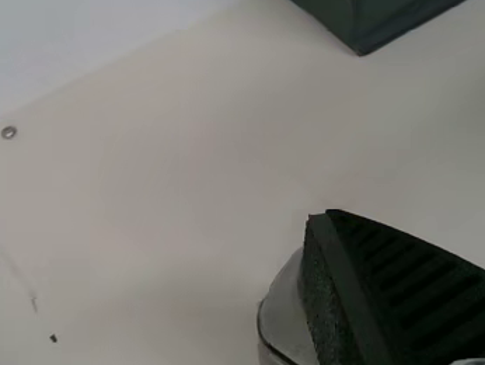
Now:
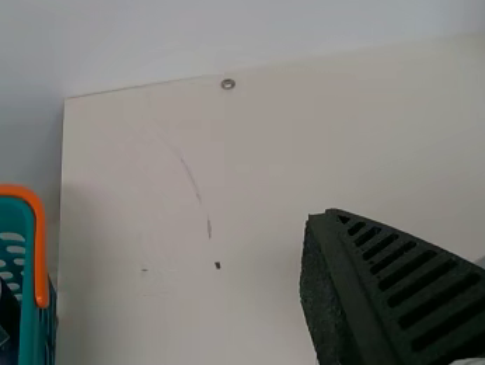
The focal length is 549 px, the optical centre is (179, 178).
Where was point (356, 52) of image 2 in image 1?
[128, 58]
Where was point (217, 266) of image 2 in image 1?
[56, 340]
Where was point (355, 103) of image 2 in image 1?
[141, 113]
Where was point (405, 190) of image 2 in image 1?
[213, 189]
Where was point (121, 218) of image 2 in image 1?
out of view
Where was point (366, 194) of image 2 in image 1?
[178, 207]
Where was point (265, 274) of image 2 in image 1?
[105, 330]
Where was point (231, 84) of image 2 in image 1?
[13, 132]
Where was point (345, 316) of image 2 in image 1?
on the gripper
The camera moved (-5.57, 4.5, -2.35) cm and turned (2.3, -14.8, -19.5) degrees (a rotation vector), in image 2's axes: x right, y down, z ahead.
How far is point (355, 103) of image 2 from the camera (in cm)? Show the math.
Match in image 1: (141, 113)
Lens distortion: small
Corrected for the turn = (141, 113) rotated by (-2.3, 14.8, 19.5) degrees = (302, 149)
Parallax in x = 302 − 355 = -53 px
Pixels from centre = 302 − 179 = 123 px
Depth = (focal length × move right − pixels from centre × move ahead) ÷ parallax = (549 × (-5.57) − 123 × (-2.35)) ÷ (-53) = (-3057.93 − (-289.05)) ÷ (-53) = -2768.88 ÷ (-53) = 52.2 cm
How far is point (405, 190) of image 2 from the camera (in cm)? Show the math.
Match in image 1: (213, 189)
Lens distortion: small
Corrected for the turn = (213, 189) rotated by (-2.3, 14.8, 19.5) degrees = (348, 248)
Parallax in y = 248 − 190 = 58 px
Pixels from centre = 248 − 178 = 70 px
Depth = (focal length × move down − pixels from centre × move ahead) ÷ parallax = (549 × 4.5 − 70 × (-2.35)) ÷ 58 = (2470.5 − (-164.5)) ÷ 58 = 2635 ÷ 58 = 45.4 cm
